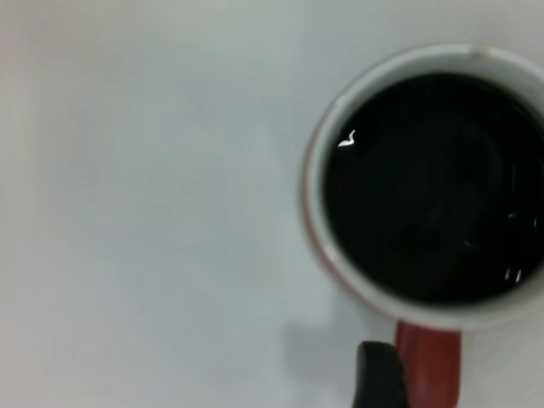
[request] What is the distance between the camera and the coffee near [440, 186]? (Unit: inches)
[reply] 9.9 inches
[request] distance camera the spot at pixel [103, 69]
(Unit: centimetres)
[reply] 28.3 centimetres
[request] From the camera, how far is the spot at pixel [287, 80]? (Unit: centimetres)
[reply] 27.4 centimetres
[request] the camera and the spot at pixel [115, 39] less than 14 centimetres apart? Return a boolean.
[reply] false
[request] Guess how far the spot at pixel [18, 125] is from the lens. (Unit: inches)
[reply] 11.3 inches
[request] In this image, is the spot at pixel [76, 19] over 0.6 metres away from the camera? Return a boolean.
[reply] false
